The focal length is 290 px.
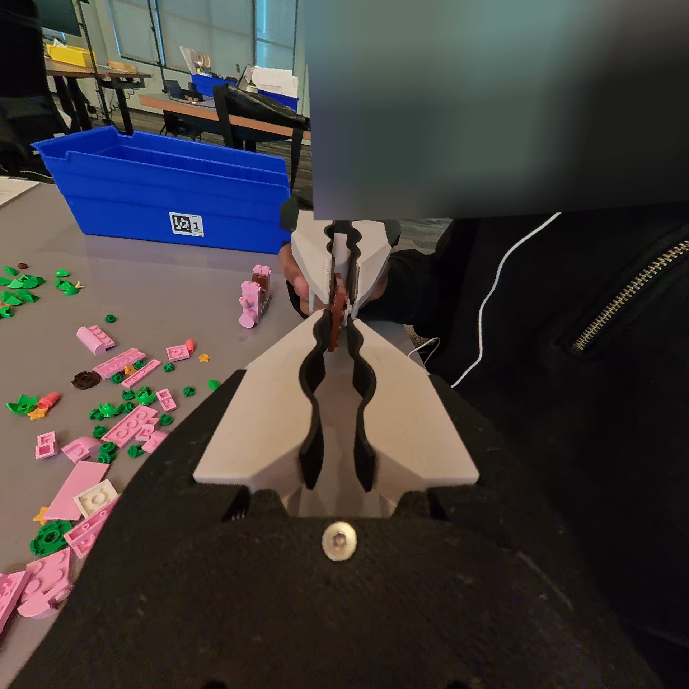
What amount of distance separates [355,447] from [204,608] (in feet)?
0.602

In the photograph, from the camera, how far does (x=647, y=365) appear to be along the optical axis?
0.520ft

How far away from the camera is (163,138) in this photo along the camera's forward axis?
492 millimetres

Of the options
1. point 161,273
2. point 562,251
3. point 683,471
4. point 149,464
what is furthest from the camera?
point 161,273

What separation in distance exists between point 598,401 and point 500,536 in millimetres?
177

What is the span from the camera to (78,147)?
1.295 feet

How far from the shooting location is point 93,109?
12.566ft

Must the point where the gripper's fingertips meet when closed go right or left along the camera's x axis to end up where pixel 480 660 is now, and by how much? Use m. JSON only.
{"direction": "right", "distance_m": 0.018}

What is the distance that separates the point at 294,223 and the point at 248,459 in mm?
166

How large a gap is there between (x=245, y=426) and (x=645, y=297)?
21.2 cm

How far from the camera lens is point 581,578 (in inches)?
1.93

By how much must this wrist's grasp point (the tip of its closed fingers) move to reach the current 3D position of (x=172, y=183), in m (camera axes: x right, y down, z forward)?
(-0.216, -0.188, 0.211)

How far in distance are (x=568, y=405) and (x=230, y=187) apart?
42.8 cm

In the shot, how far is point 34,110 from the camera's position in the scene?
1543mm

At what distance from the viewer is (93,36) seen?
4.440 m

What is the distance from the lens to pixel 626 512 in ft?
0.521

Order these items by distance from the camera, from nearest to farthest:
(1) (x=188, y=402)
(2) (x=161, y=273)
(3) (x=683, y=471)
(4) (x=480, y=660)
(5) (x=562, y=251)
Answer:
1. (4) (x=480, y=660)
2. (3) (x=683, y=471)
3. (5) (x=562, y=251)
4. (1) (x=188, y=402)
5. (2) (x=161, y=273)

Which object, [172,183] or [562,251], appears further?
[172,183]

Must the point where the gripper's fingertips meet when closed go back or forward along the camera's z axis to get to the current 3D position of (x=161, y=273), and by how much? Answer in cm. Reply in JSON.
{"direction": "forward", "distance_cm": 20.6}

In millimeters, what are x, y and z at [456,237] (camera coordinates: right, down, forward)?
(131, -125, 337)

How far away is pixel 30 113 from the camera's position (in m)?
1.509

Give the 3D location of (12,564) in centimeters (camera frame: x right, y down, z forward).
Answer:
(-16.3, 10.8, 14.2)

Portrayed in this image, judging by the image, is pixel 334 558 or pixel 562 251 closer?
pixel 334 558

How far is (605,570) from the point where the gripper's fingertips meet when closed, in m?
0.203

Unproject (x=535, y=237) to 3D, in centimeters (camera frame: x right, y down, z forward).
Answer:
(14.0, -7.9, 21.1)

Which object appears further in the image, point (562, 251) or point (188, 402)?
point (188, 402)

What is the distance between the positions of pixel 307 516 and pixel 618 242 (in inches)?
9.90
